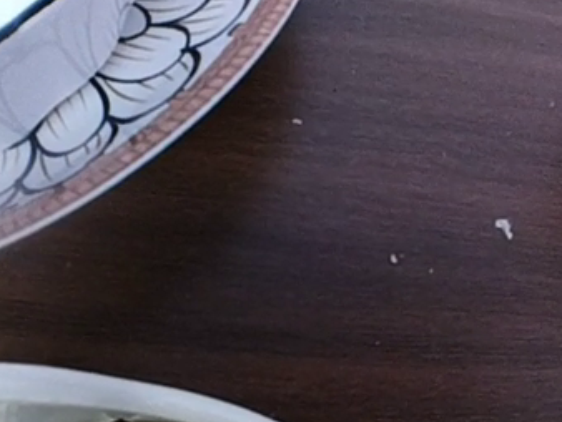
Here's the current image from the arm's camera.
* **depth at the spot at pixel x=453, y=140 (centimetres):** 15
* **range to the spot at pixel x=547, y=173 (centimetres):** 15
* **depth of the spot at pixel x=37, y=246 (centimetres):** 13
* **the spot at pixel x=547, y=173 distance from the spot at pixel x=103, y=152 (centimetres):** 12
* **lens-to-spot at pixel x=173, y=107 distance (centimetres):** 11
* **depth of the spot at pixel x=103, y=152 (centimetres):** 11
